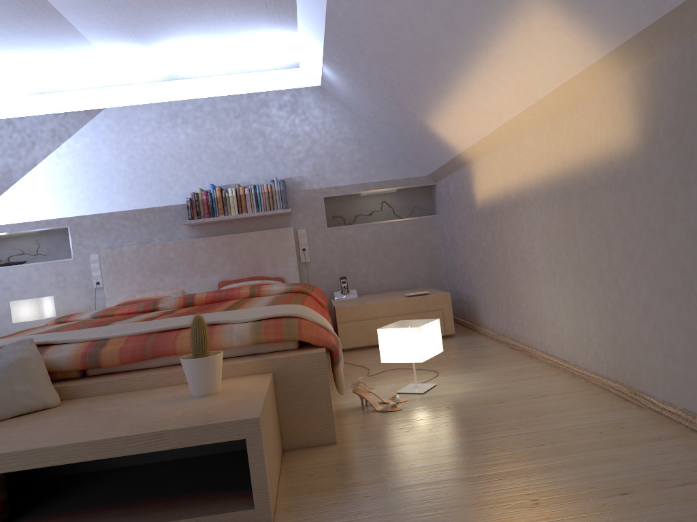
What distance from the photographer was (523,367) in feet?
10.5

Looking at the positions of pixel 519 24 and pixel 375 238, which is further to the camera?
pixel 375 238

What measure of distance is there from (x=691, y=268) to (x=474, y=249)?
250cm

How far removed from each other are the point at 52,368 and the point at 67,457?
2.64 feet

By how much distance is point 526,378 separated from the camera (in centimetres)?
295

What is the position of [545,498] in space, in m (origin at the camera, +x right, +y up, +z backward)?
(0.53, -0.64, -1.63)

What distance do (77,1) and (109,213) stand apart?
2058 mm

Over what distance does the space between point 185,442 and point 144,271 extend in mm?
3742

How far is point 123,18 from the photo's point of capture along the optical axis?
3.85 meters

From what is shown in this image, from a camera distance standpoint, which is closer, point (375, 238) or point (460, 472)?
point (460, 472)

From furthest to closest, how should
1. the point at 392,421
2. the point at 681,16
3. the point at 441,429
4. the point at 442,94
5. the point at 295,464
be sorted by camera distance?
the point at 442,94
the point at 392,421
the point at 441,429
the point at 295,464
the point at 681,16

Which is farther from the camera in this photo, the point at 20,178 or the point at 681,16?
the point at 20,178

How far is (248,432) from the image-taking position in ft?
5.41

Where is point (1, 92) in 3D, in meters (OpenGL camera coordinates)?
(-2.87, 1.40, -4.98)

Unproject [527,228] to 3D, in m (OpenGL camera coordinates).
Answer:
(0.98, 0.18, -3.30)

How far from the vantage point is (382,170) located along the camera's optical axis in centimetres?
536

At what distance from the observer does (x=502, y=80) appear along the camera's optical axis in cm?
286

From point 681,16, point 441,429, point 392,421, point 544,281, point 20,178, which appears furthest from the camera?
point 20,178

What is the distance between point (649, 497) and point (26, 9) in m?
3.96

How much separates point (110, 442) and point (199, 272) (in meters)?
3.61

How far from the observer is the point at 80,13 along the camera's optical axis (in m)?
3.72

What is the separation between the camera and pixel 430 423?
2417 mm

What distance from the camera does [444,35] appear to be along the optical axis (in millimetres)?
2886
